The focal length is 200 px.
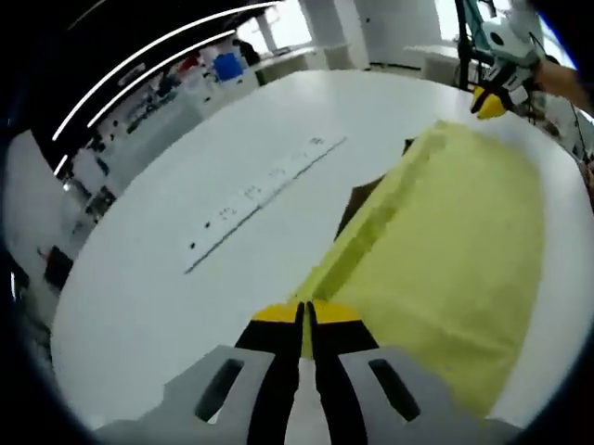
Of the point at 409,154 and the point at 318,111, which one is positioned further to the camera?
the point at 318,111

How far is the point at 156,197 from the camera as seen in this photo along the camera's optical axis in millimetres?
348

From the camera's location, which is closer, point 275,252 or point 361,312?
point 361,312

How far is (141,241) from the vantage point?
0.27 m

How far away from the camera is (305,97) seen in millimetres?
444

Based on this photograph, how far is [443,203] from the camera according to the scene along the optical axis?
15.9 cm

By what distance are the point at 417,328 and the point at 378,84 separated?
1.817ft

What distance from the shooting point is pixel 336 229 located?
186 mm

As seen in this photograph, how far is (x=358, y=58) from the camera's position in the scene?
2793 mm

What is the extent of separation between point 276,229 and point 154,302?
0.627 feet

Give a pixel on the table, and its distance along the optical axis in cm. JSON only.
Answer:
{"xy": [167, 279], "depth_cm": 19.9}

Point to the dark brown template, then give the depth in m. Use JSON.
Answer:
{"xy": [358, 198], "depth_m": 0.193}

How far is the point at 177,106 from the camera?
57.6cm

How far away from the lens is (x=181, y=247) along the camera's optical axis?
0.742ft

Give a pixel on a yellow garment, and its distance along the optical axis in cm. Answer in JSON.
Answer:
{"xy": [455, 250], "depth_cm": 12.9}

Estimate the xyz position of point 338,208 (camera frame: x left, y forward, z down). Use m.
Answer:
(-0.035, 0.201, -0.011)

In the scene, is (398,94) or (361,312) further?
(398,94)

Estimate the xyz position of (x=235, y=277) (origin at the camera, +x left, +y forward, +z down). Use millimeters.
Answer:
(69, 180, 58)

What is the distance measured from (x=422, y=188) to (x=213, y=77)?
5.49m

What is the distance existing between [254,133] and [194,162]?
15.2 cm
